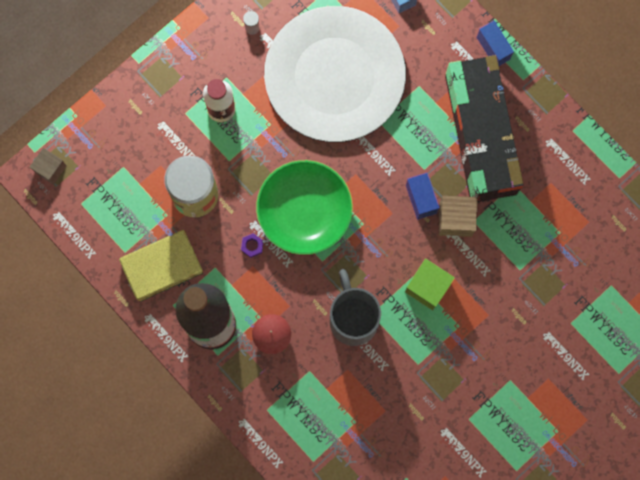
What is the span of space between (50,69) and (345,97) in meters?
1.03

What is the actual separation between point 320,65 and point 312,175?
0.18m

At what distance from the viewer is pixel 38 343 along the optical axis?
2.93 m

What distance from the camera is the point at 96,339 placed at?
2.93 meters

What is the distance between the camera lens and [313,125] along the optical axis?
2106mm

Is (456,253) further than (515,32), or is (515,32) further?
(515,32)

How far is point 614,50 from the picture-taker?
10.026 ft

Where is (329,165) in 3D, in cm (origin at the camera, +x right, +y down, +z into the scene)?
(1.5, -11.8, 210.8)

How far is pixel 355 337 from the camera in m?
1.96

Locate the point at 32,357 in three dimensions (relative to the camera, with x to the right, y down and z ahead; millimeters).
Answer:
(-633, 259, 2921)

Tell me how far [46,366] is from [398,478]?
1.16 meters

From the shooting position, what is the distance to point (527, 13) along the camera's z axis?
307.2cm

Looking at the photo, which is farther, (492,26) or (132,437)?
(132,437)

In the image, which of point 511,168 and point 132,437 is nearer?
point 511,168

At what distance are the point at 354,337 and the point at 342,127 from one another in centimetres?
35.6

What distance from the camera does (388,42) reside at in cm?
212.9

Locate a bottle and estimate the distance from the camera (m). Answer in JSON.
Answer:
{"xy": [219, 100], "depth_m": 2.033}

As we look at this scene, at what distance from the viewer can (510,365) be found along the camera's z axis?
6.728ft
